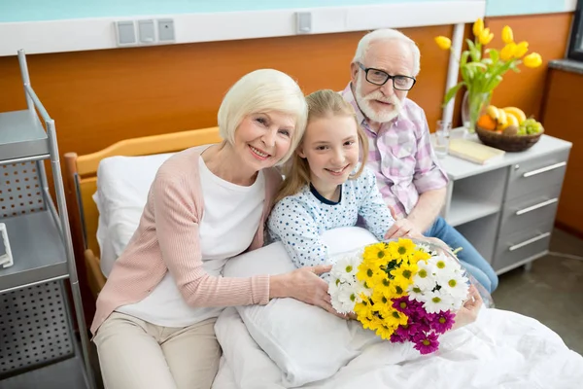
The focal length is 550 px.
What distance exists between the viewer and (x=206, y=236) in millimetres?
1454

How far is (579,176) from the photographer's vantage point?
3.17 meters

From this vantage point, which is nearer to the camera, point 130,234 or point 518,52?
point 130,234

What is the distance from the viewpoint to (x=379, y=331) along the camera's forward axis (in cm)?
120

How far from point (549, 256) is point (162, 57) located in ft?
7.60

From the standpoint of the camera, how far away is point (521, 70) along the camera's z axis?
3.12 meters

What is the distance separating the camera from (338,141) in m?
1.42

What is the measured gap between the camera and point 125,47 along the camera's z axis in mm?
2021

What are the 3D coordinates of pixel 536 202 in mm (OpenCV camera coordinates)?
(1210, 41, 2723)

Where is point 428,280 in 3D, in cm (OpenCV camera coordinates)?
(29, 18, 116)

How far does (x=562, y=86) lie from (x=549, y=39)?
28 centimetres

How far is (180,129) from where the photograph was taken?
2.29m

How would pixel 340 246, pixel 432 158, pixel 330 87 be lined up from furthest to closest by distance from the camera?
pixel 330 87 → pixel 432 158 → pixel 340 246

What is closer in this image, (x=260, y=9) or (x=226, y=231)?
(x=226, y=231)

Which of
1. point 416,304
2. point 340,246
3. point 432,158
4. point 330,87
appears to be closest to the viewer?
point 416,304

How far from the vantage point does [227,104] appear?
4.49ft

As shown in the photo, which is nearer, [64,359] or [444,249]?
[444,249]

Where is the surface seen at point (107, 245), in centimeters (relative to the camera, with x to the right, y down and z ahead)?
(-62, 17, 185)

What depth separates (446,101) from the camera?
280 centimetres

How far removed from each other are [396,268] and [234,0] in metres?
1.46

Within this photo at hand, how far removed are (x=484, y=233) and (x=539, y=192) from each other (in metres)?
0.35

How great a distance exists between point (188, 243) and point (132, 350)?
0.30 metres

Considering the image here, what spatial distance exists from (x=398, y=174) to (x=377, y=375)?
37.2 inches
